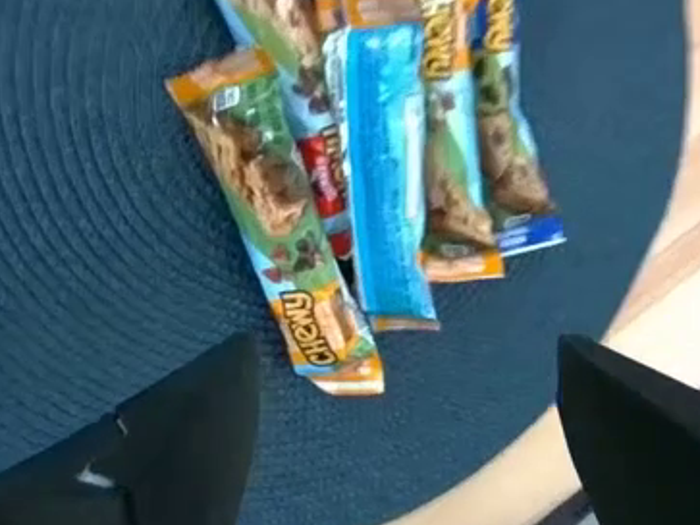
Which one is more distant from the lens: point 421,498 or point 122,130?
A. point 421,498
B. point 122,130
A
Compare the depth of point 537,27 and point 116,76; which is closer to the camera?
A. point 116,76
B. point 537,27
A
Say the depth of point 378,275.
A. 49.8 cm
B. 23.3 cm
B
What's the depth of point 269,302 in this frame?
A. 14.9 cm
B. 24.8 cm
B
Point 562,166 is how far from the camera?
A. 49.3 cm
B. 28.6 cm
C. 16.6 cm
D. 9.6 cm
B
I need the actual distance from point 116,76 to point 122,130, not the on-screen one.
1.8 cm
Tell me how far it is between point 378,275 and point 537,27.
A. 4.7 cm
B. 13.0 cm
C. 6.6 cm
D. 9.3 cm
B
